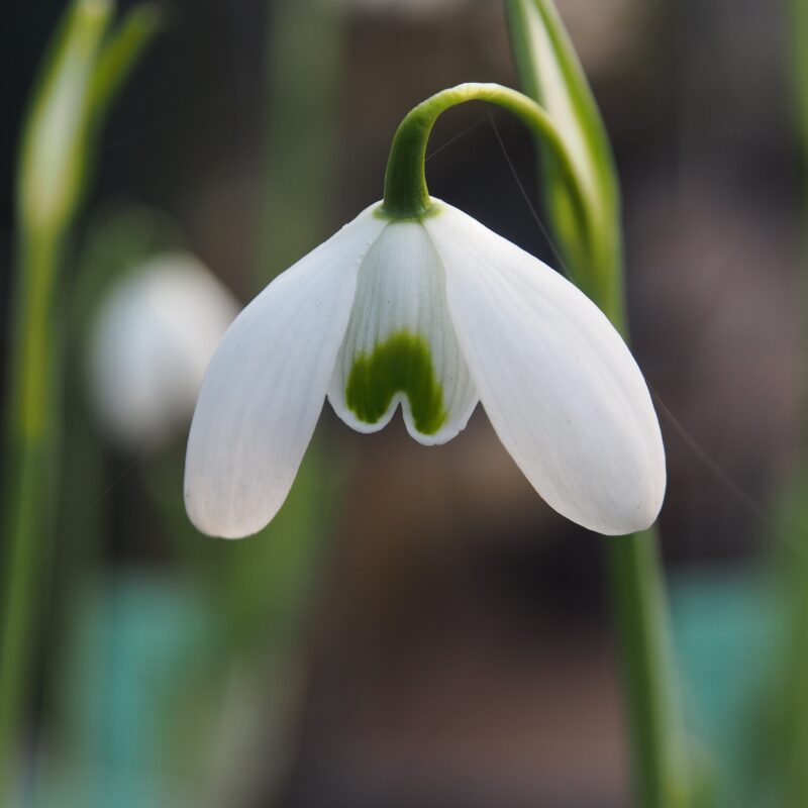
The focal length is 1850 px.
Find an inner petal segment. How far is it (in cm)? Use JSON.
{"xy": [403, 343], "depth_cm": 8.6}
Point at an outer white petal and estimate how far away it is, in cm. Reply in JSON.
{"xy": [554, 379], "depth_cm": 8.1}
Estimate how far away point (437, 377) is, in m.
0.087
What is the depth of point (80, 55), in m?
0.115
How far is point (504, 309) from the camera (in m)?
0.082
